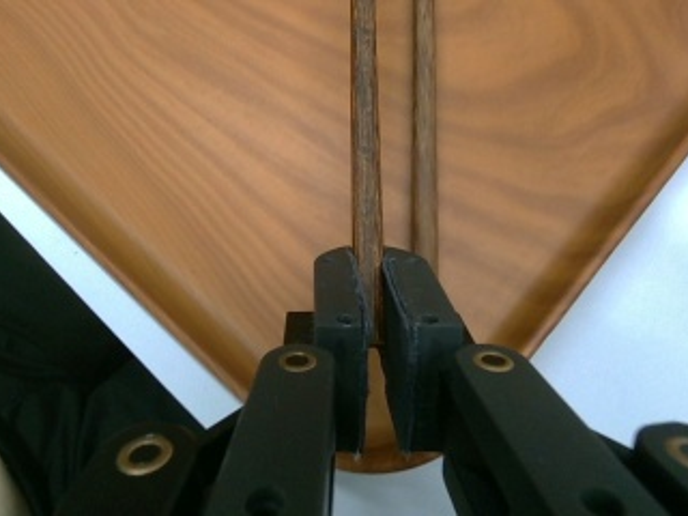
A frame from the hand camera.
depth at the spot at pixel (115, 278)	131 mm
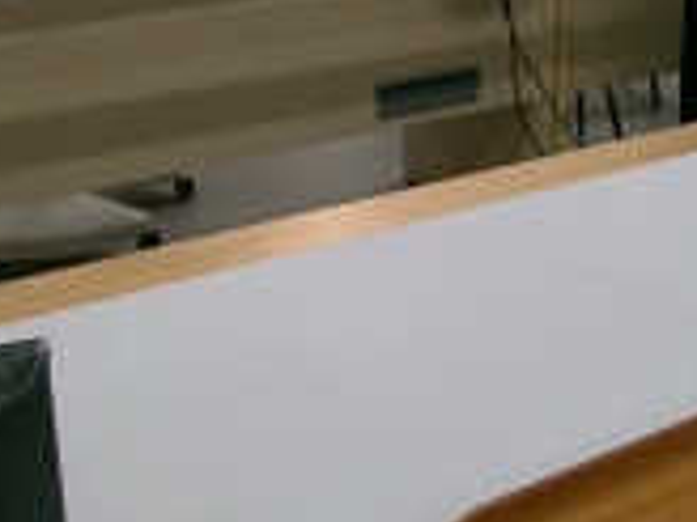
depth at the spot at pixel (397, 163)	2399 mm
